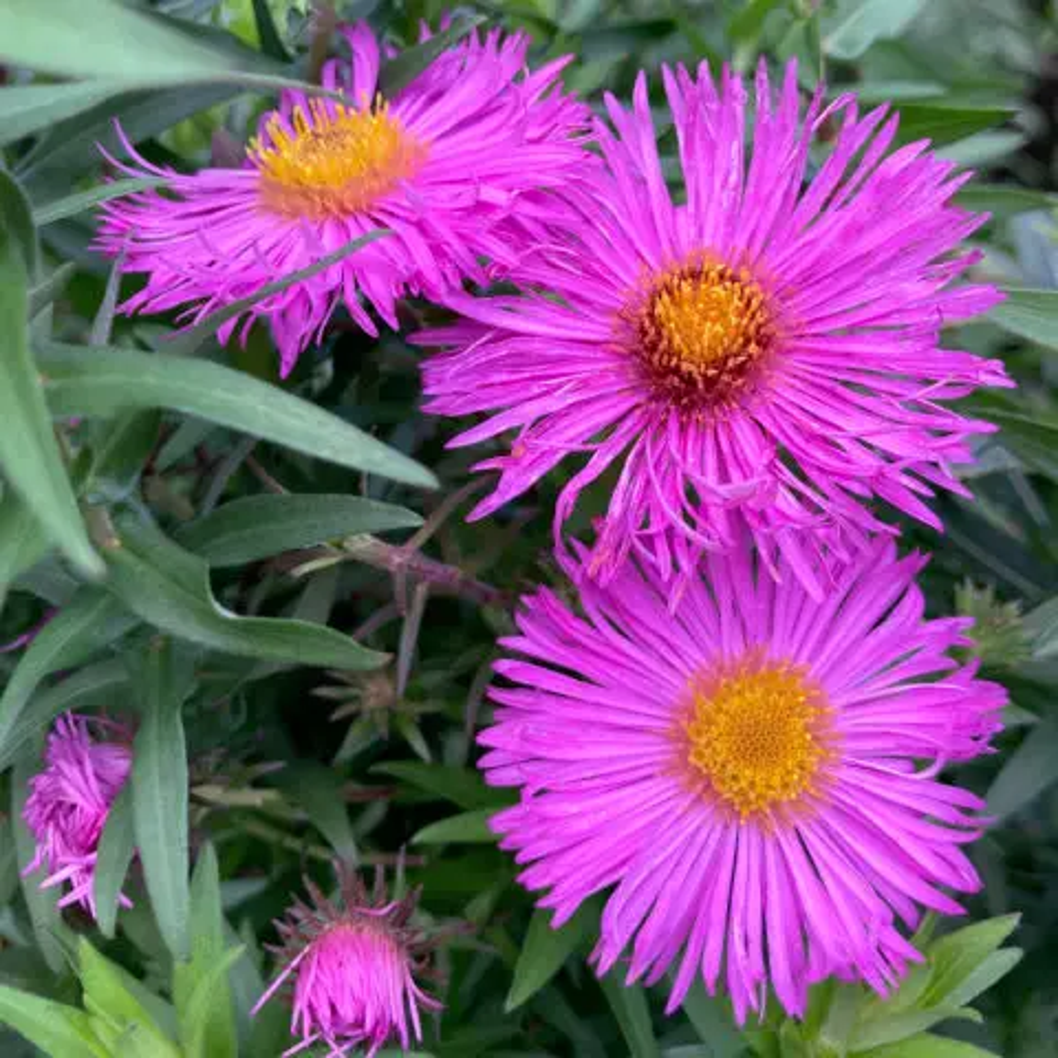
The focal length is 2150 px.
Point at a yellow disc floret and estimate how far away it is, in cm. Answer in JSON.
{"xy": [331, 159], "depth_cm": 16.8}
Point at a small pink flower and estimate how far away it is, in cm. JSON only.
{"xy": [360, 186], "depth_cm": 16.7}
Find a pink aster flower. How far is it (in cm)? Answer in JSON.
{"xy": [735, 333], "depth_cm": 16.0}
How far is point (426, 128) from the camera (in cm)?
17.2
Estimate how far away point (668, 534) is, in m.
0.149
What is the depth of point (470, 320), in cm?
15.7
